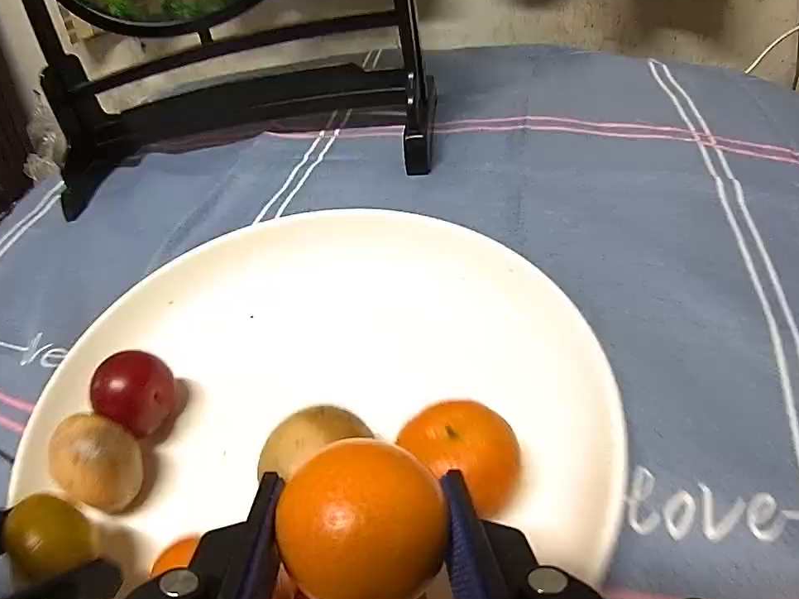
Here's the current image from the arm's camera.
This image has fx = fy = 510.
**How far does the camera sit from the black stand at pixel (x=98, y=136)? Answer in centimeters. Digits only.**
44.0

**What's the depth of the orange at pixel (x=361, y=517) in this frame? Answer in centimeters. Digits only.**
9.3

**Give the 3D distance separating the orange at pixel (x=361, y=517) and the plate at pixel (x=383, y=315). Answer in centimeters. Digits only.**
15.7

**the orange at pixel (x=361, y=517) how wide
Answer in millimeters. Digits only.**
35

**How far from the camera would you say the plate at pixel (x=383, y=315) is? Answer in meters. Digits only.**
0.241

